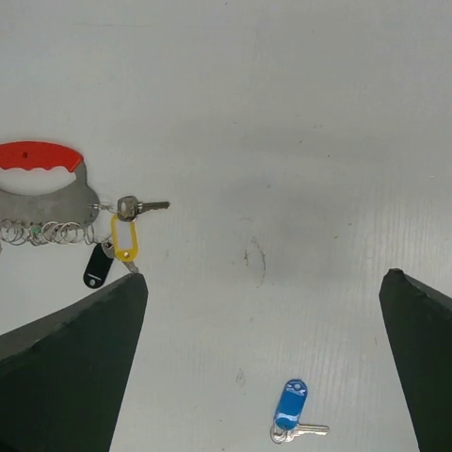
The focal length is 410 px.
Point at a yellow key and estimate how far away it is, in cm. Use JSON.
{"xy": [124, 234], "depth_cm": 40.2}
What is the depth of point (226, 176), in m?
0.386
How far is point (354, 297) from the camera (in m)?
0.374
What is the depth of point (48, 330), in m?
0.090
